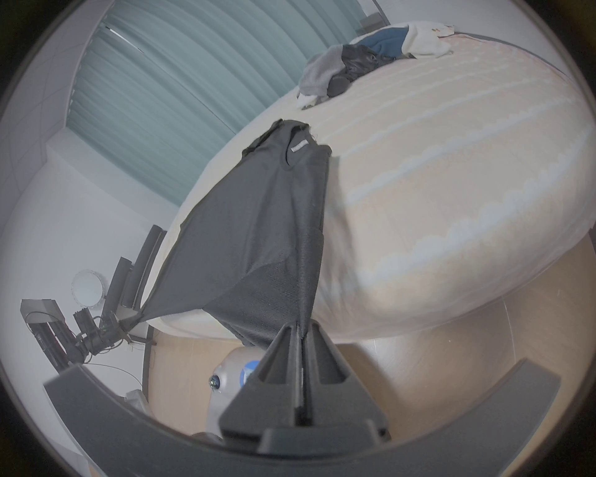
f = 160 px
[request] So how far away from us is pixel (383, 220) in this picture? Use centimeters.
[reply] 12.0 centimeters.
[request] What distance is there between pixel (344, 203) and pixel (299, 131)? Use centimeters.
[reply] 24.7 centimeters.
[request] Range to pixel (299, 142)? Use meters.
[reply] 0.273 meters.
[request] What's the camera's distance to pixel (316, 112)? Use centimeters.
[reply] 33.4 centimeters.
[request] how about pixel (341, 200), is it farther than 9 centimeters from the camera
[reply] Yes.
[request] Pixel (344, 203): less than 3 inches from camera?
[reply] No.
